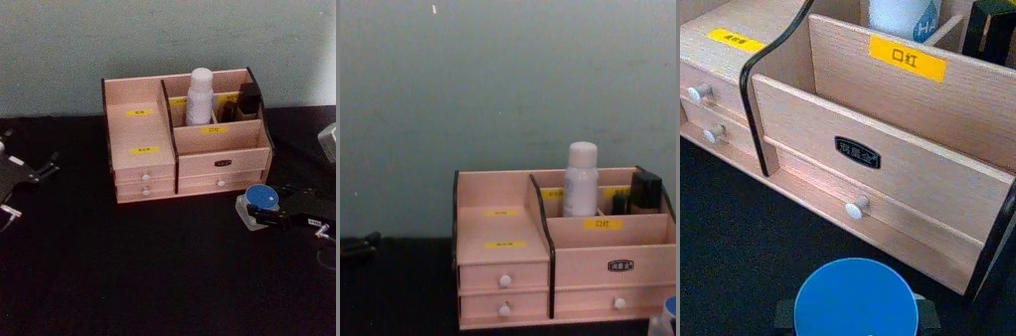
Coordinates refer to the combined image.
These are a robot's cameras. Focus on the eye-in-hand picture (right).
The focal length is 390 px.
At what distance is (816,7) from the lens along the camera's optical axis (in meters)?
0.261

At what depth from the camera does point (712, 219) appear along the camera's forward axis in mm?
274

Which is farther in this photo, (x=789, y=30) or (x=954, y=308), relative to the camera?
(x=789, y=30)

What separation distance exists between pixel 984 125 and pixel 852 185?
84 millimetres

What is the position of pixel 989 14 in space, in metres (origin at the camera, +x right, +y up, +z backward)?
(0.074, 0.080, -0.210)

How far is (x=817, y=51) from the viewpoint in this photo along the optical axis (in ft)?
0.889

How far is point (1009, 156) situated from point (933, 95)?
0.057 meters

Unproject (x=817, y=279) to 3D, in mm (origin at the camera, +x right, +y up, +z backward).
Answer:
(-12, -44, -151)

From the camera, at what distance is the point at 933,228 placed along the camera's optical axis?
0.223 metres

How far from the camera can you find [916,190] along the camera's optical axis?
0.208 meters

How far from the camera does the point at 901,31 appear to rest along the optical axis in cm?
23.9

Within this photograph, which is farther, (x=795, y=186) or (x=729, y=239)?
(x=795, y=186)

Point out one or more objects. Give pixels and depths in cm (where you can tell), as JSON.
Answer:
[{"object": "round blue lid", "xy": [857, 319]}, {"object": "tiered storage box", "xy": [919, 142], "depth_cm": 18.9}]

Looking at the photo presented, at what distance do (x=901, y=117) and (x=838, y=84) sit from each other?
5.2cm

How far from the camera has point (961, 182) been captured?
0.608 feet

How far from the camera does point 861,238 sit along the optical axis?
25.8cm

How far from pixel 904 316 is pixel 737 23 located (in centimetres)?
25.4

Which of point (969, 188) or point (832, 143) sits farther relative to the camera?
point (832, 143)
